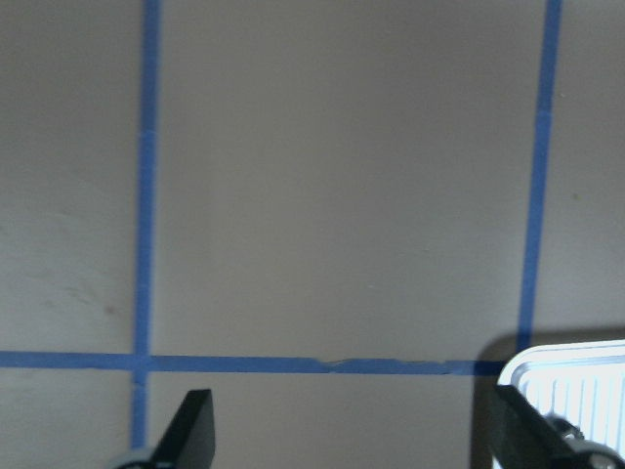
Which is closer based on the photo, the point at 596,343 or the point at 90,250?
the point at 90,250

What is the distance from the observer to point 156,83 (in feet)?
0.834

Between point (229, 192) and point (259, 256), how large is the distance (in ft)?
0.134

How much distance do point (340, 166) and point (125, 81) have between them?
0.130m

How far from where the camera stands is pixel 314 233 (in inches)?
10.60

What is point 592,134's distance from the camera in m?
0.279

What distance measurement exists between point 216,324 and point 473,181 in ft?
0.579

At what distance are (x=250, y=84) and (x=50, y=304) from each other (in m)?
0.171

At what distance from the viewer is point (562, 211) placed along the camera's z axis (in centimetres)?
28.2

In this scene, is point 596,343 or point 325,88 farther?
point 596,343

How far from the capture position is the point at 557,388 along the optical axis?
0.944 ft

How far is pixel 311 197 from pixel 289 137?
37mm

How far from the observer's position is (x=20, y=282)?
0.847ft

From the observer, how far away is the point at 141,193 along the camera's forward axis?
25.9 centimetres

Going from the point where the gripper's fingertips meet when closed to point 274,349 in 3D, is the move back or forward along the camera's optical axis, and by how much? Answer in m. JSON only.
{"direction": "forward", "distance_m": 0.113}

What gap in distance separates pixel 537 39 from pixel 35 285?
1.075 feet

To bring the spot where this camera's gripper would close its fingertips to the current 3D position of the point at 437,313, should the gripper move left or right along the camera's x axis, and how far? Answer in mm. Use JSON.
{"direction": "right", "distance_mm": 64}

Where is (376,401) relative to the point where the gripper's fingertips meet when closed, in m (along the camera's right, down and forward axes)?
(0.027, 0.046, 0.122)

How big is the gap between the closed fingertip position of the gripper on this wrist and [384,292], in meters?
0.123

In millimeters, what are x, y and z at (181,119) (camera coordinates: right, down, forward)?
(-75, -65, 257)

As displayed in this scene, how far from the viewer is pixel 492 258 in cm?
28.1

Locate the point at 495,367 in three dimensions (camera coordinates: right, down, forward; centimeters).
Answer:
(11.4, 8.4, 28.6)

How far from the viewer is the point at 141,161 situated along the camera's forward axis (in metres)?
0.257

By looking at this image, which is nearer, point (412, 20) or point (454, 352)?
point (412, 20)

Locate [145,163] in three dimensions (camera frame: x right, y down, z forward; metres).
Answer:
(-0.096, -0.040, 0.258)
